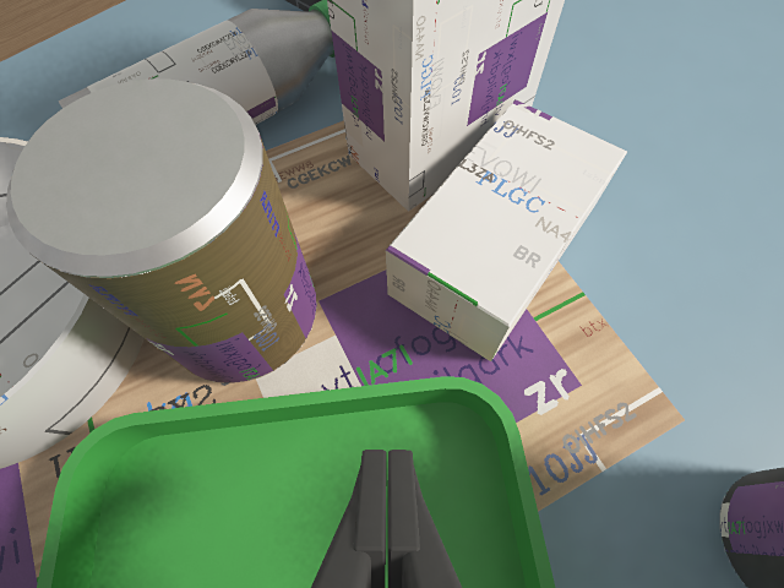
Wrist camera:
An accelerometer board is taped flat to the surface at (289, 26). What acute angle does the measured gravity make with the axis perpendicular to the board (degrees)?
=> 34 deg
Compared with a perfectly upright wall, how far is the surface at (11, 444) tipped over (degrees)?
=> 7 deg
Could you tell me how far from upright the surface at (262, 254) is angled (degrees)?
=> 0 deg
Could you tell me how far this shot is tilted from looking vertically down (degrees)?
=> 26 deg
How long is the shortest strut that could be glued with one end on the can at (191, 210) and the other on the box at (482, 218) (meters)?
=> 0.04 m
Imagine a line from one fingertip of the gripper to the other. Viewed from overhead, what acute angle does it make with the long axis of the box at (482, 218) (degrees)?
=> 54 deg
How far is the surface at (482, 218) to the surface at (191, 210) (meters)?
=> 0.12 m
